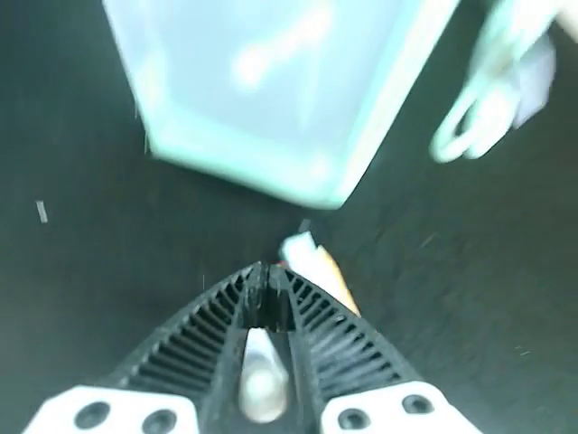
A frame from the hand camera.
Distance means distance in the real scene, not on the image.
distance from the spot at pixel (559,221) to the spot at pixel (569,122): 11 cm
the spot at pixel (557,108) camera distance: 38 cm
the spot at pixel (377,251) z-depth: 29 cm
the spot at pixel (189,159) camera distance: 28 cm
